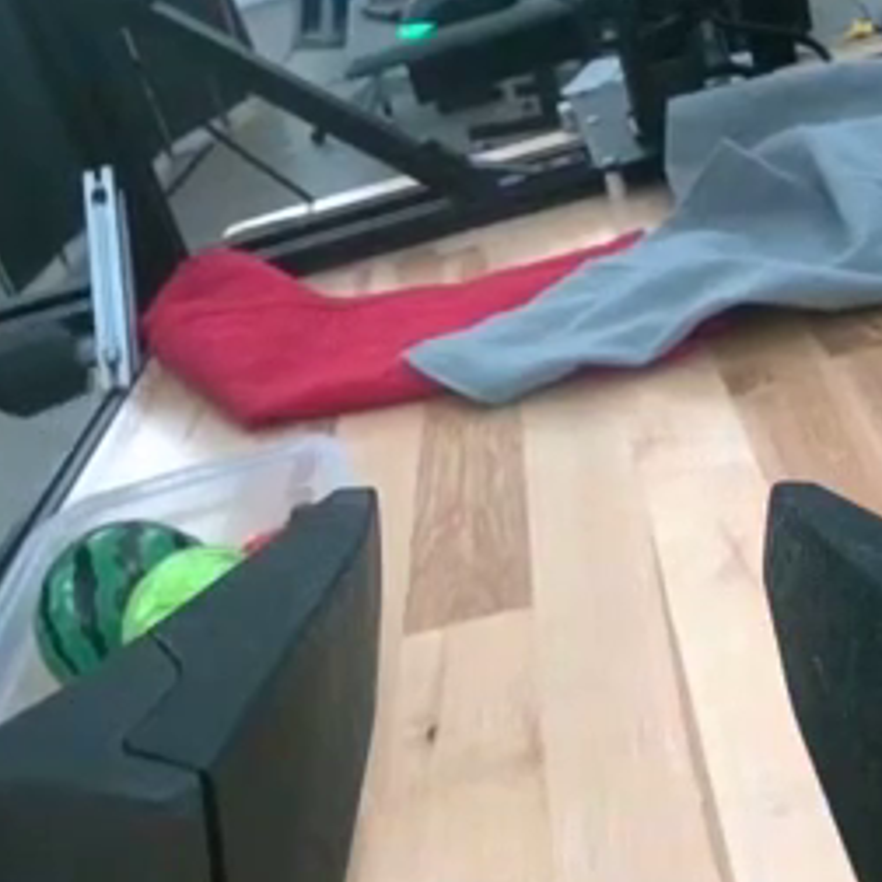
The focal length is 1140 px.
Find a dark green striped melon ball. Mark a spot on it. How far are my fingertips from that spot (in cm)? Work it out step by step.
Where the fingertips would meet: pixel (581, 527), depth ≈ 10.9 cm
Dark green striped melon ball: pixel (103, 565), depth ≈ 35.7 cm
Forward = object depth − fingertip depth = 35.7 − 10.9 = 24.8 cm
Right of the fingertips ≈ -12.6 cm
Down from the fingertips ≈ 5.4 cm
Total distance = √(forward² + right² + down²) = √(24.8² + (-12.6)² + 5.4²) = 28.3 cm
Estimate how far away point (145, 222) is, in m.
0.747
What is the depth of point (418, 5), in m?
1.175
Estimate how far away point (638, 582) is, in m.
0.375
